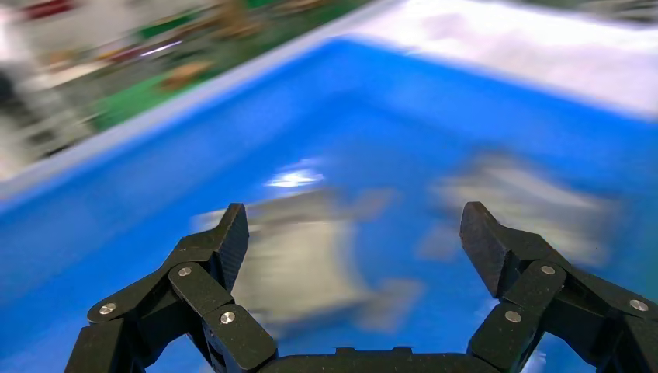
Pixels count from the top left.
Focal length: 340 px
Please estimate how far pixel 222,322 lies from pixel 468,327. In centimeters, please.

18.8

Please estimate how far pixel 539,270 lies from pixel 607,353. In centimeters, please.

2.6

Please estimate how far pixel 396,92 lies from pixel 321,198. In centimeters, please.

16.3

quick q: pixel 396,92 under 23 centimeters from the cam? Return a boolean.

false

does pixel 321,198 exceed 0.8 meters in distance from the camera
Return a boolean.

false

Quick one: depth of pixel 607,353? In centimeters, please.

9.3

